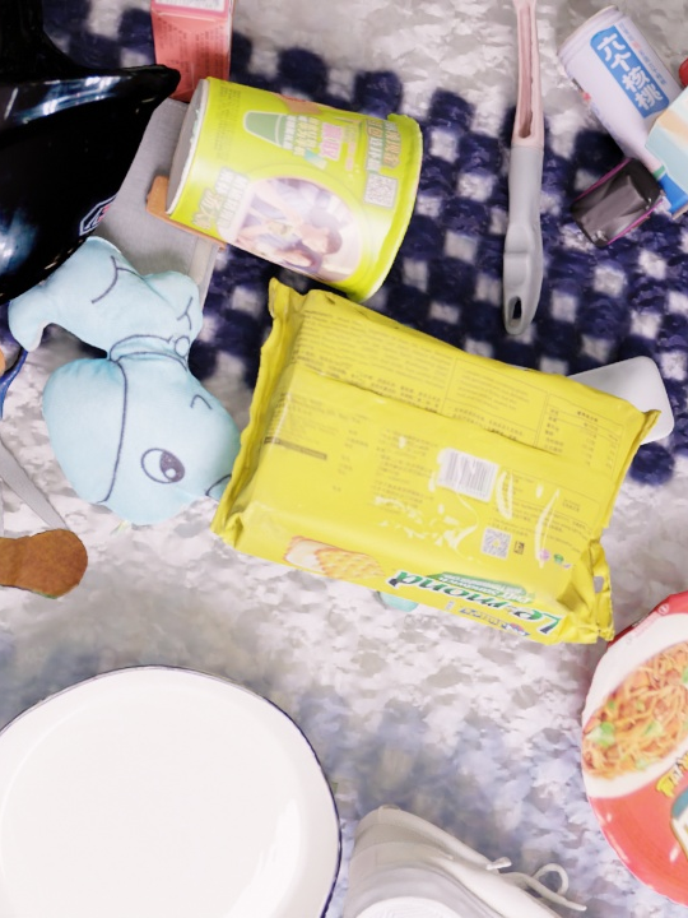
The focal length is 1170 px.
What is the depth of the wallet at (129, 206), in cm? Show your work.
Endpoints: (187, 104), (116, 246)
Real size ≈ 9.5 cm
Size in the image = √((187 - 116)² + (246 - 104)²) = 159 px
Distance from the camera = focal length · real size / size in the image = 1170 · 9.5 / 159 = 69.9 cm
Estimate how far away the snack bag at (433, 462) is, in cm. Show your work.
Endpoints: (248, 411), (609, 519)
Real size ≈ 21.8 cm
Size in the image = √((609 - 248)² + (519 - 411)²) = 377 px
Distance from the camera = focal length · real size / size in the image = 1170 · 21.8 / 377 = 67.7 cm
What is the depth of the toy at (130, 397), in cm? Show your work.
Endpoints: (81, 245), (178, 514)
Real size ≈ 16.5 cm
Size in the image = √((178 - 81)² + (514 - 245)²) = 286 px
Distance from the camera = focal length · real size / size in the image = 1170 · 16.5 / 286 = 67.5 cm
